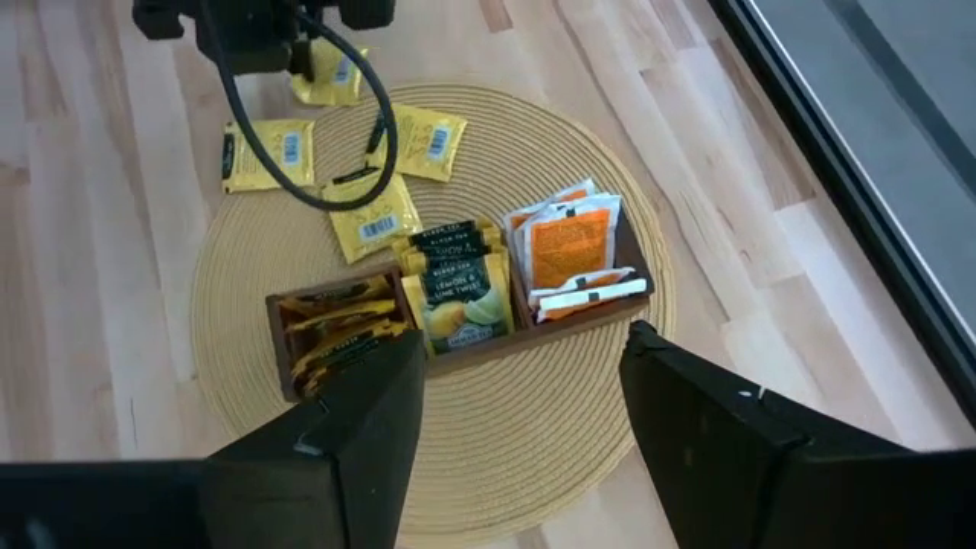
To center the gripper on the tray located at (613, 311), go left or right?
right

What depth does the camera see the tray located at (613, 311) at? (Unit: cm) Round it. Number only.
32

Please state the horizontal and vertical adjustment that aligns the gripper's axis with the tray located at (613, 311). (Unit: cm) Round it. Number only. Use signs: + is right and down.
(7, 8)

